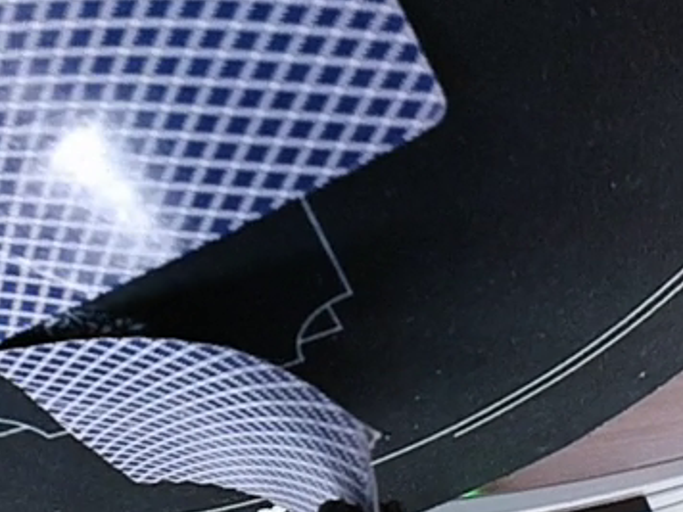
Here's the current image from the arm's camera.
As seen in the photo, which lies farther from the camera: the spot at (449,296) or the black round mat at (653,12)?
The spot at (449,296).
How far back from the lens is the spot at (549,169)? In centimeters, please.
Approx. 9.8 cm.
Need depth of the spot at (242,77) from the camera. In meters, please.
Approx. 0.072 m.
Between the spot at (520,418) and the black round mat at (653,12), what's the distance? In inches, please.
Approx. 4.4 in.
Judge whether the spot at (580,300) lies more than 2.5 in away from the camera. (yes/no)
Yes.
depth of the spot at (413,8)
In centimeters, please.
Approx. 7.3 cm.
